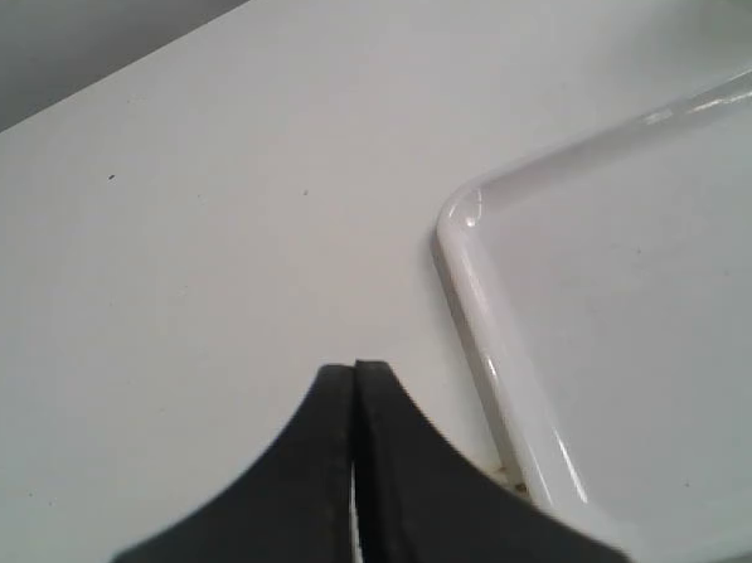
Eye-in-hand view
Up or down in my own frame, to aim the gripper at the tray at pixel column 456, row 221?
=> down
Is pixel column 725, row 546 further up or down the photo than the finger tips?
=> down
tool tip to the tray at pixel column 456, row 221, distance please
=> ~252 millimetres
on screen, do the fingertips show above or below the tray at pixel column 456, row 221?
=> below
